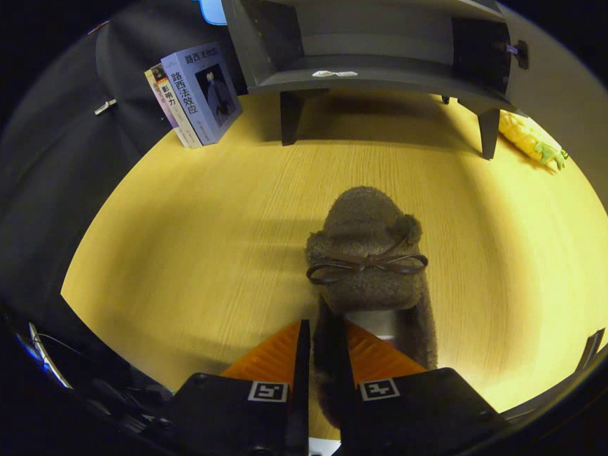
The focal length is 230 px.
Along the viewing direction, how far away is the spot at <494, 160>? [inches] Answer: 9.7
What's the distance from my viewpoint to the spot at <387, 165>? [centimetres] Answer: 26.8
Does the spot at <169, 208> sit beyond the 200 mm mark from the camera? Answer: Yes
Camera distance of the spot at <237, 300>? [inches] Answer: 8.3
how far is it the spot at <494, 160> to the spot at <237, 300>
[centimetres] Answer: 40.8
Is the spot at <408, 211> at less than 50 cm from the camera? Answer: Yes
